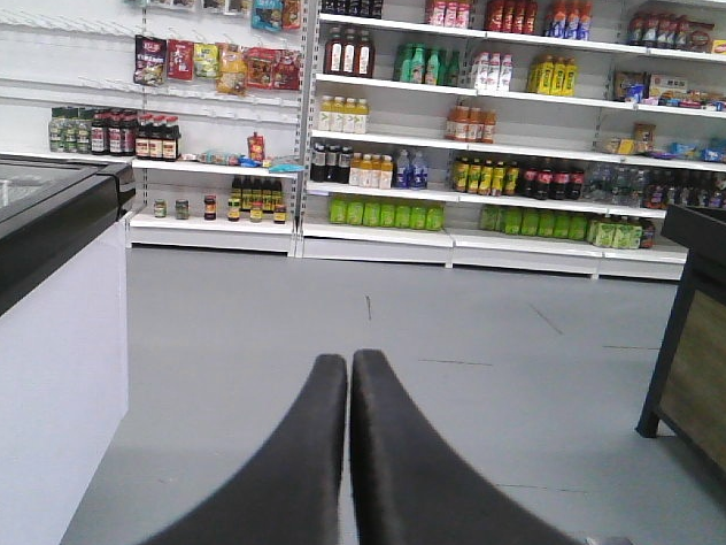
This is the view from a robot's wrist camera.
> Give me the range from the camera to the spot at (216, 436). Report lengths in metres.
1.612 m
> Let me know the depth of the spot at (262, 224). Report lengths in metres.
3.201 m
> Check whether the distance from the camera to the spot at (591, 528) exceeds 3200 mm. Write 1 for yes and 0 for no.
0
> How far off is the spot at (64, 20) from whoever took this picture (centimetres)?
298.7 cm
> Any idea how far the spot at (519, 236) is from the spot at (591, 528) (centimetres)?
227.9 cm
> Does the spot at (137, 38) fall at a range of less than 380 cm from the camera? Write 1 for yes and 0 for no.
1
